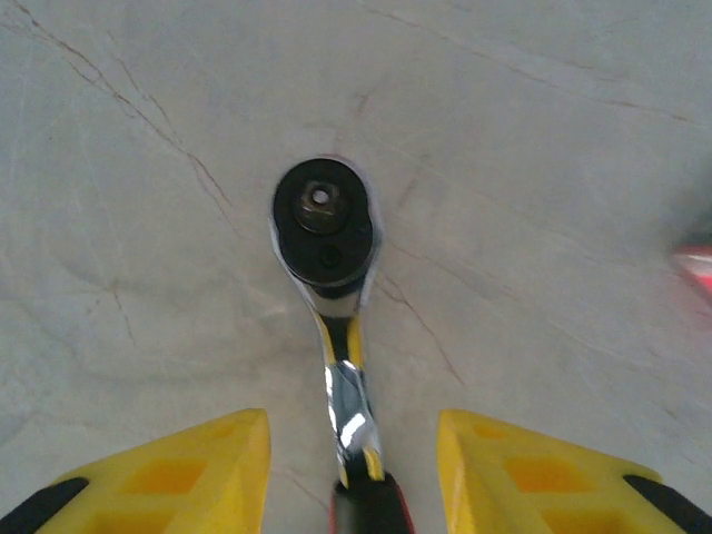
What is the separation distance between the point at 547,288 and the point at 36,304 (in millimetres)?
138

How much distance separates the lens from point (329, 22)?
0.11m

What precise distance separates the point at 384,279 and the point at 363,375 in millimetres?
26

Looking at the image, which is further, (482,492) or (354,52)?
(354,52)

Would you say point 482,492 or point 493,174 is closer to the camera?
point 482,492

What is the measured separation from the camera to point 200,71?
0.368 feet

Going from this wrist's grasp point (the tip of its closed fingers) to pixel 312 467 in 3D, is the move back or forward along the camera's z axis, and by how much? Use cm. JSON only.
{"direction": "forward", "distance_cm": 2.8}

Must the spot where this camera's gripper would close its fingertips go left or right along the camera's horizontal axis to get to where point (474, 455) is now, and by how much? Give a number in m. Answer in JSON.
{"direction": "right", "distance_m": 0.019}

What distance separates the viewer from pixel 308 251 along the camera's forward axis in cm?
9.9

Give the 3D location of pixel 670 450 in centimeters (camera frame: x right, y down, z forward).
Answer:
(9.2, 5.2, 12.4)

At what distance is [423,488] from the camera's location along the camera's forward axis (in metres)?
0.12

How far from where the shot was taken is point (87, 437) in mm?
119

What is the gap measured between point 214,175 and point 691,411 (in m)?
0.15

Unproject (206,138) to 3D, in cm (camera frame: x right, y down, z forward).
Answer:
(-3.7, -3.4, 11.4)

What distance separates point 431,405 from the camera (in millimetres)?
121

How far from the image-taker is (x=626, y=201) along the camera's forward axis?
0.387 feet

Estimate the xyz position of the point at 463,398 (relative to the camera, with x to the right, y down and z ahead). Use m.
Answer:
(0.032, 0.036, 0.121)

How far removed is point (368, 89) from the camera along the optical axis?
11.4 centimetres

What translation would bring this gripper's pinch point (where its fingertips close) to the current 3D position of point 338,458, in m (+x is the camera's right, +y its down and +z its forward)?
(-0.004, 0.016, 0.024)

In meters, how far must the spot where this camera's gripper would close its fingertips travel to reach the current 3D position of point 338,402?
0.02

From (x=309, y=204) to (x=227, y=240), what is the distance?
3.0 centimetres

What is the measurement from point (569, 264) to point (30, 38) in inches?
6.02

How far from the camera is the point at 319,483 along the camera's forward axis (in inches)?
4.79
